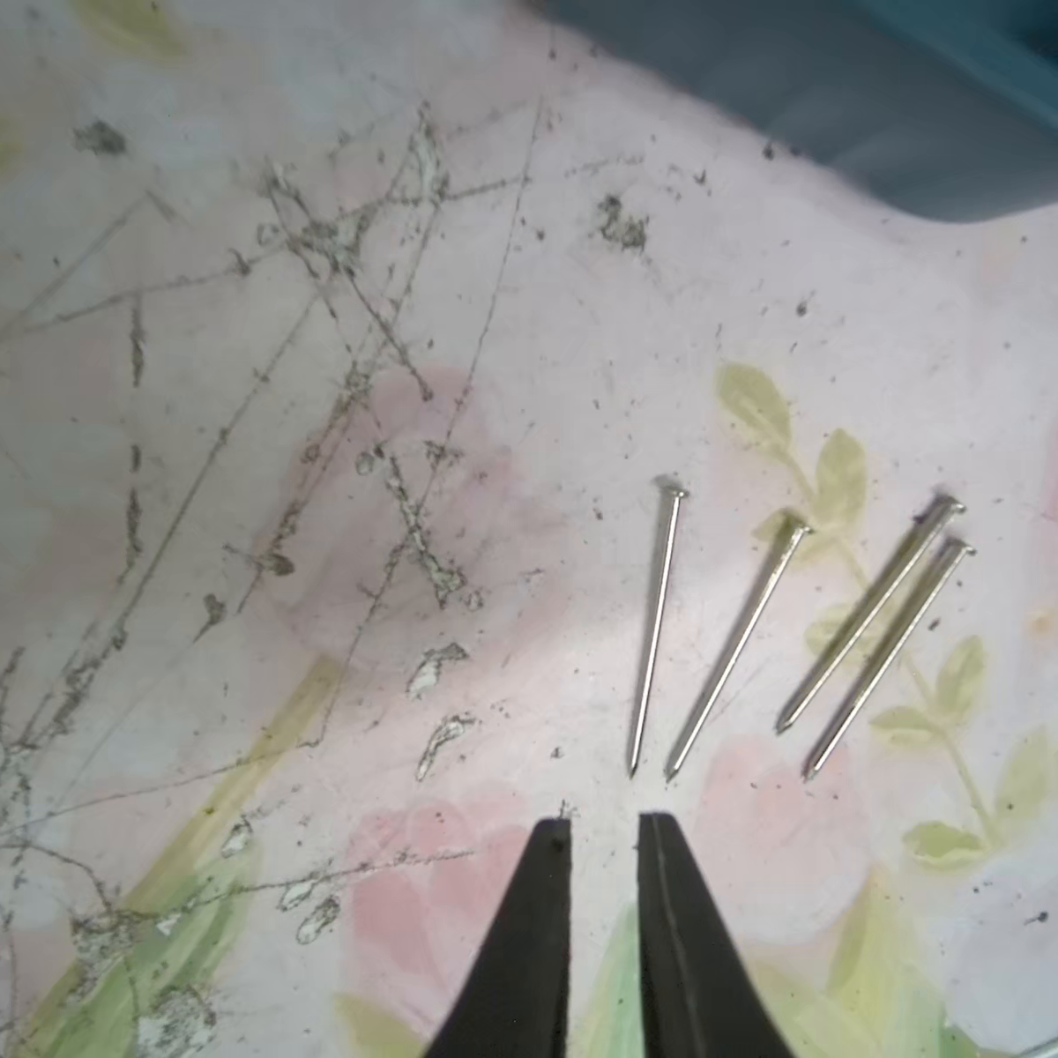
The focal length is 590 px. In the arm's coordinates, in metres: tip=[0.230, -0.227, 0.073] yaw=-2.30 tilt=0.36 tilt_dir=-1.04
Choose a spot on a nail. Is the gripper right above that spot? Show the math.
Nail: at (942, 509)
Going straight down, the gripper lands at: (582, 691)
Gap right in the image ≈ 0.097 m
Gap up in the image ≈ 0.043 m
Image right, in the arm's axes = (cos(yaw), sin(yaw)) = (cos(-2.30), sin(-2.30)) = (-0.666, -0.746)
Image up, in the arm's axes = (-sin(yaw), cos(yaw)) = (0.746, -0.666)
Move = gap right × image right + gap up × image up = 0.097 × (-0.666, -0.746) + 0.043 × (0.746, -0.666) = (-0.033, -0.101) m
Goal = tip + move = (0.230, -0.227) + (-0.033, -0.101) = (0.197, -0.328) m
Length of the move = √((-0.033)² + (-0.101)²) = 0.106 m
Lined up (within 0.02 m)? 0.106 ≥ 0.02, so no
